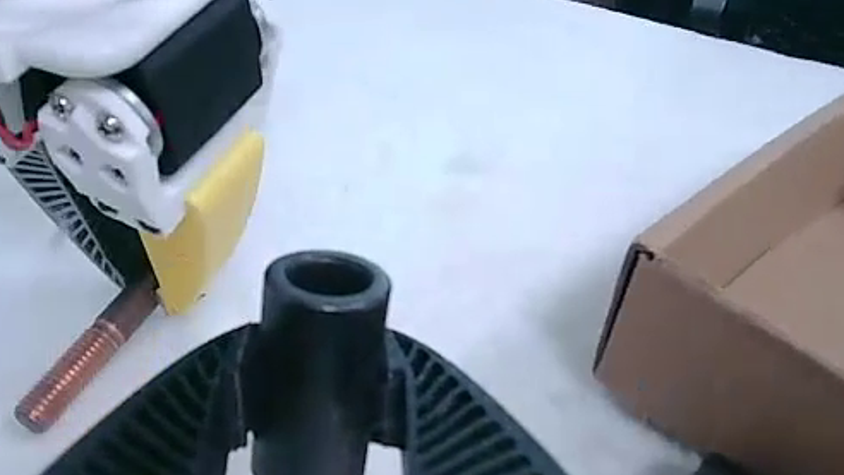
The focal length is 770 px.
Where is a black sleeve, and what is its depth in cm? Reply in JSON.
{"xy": [321, 372], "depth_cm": 11.7}
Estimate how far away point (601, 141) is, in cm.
33.1
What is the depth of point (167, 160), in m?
0.162
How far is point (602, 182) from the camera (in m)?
0.303
